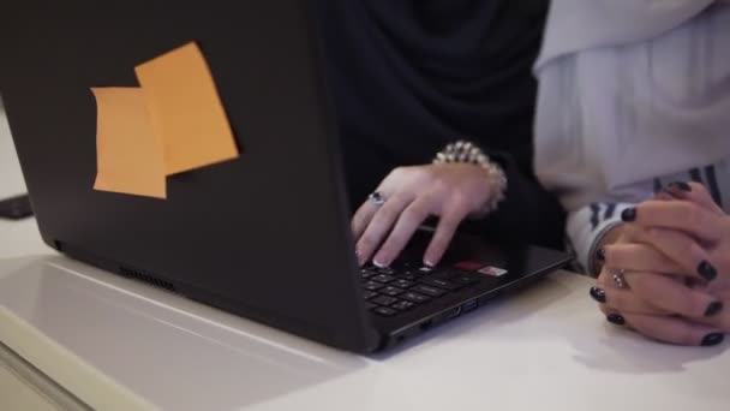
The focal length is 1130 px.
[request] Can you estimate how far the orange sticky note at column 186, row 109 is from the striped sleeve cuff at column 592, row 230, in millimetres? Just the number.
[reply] 368
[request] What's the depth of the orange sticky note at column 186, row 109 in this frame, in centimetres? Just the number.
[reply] 75.6
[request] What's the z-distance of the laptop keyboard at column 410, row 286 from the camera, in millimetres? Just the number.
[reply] 816
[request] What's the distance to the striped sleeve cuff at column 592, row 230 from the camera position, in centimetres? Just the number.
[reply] 94.0
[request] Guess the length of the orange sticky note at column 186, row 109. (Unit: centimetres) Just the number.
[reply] 7.8
